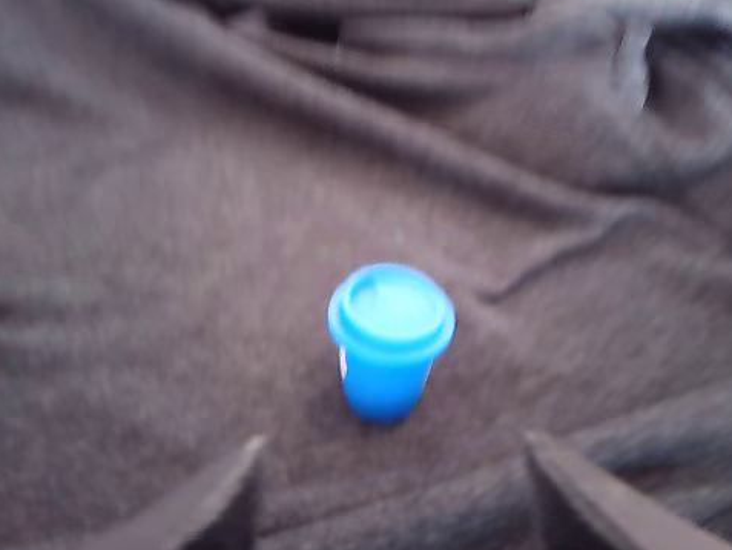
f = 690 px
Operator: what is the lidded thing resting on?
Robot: The blue lidded cup is on the dark, wrinkled cloth.
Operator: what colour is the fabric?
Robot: dark greyish brown
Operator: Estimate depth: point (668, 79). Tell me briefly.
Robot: Roughly 35.5cm.
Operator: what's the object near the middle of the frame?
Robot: It's a small blue cup with a lid, like a toy takeaway coffee cup.
